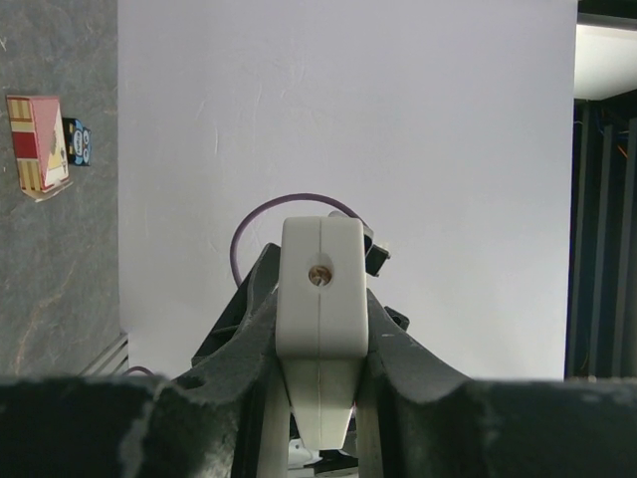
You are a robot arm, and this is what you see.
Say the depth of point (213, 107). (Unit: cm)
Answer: Maybe 80.2 centimeters.
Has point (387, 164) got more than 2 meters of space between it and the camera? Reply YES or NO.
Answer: NO.
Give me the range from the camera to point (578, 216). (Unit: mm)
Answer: Around 2558 millimeters.
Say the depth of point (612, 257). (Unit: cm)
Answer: Its depth is about 243.7 centimeters.
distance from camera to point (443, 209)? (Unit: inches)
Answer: Depth: 34.7 inches.
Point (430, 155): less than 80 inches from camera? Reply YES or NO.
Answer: YES.
